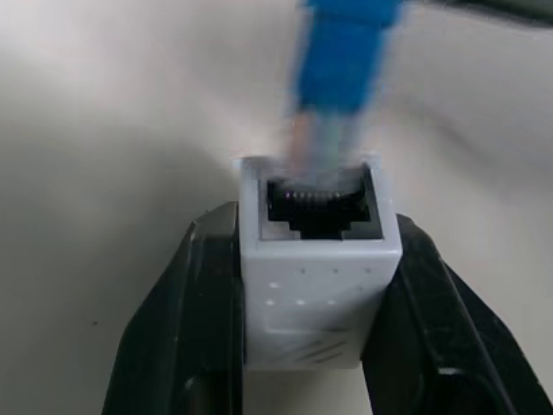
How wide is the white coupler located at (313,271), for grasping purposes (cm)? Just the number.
2.1
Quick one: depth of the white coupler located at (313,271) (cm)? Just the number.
7.1
